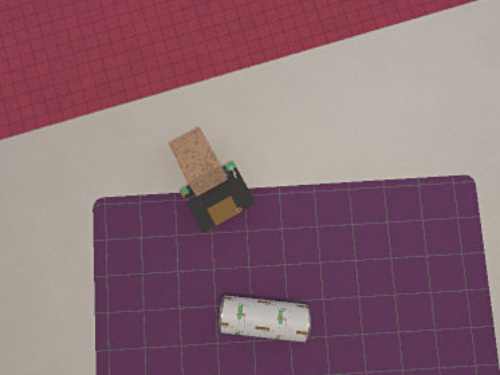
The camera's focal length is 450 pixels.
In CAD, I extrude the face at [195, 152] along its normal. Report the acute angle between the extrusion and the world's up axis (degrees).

28

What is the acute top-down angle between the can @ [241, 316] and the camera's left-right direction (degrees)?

6

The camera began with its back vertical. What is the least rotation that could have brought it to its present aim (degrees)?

87

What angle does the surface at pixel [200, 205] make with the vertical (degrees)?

90

